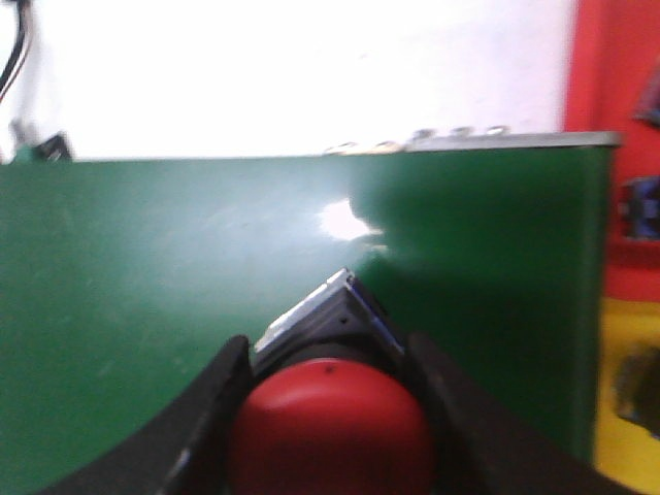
The surface at x=350, y=46 — depth? In centimetres, please. Number only.
27.4
Find which of the surface at x=52, y=355 and the surface at x=167, y=24 lies farther from the camera.
surface at x=167, y=24
I'd like the distance from the camera to the surface at x=244, y=258. In centimetres, please. Number only.
21.2
Depth ordering question: the surface at x=59, y=233 in front of the surface at x=372, y=345 relative to the camera?
nope
Estimate the distance from the camera to the surface at x=310, y=211. In centimetres, please. Number only.
20.7
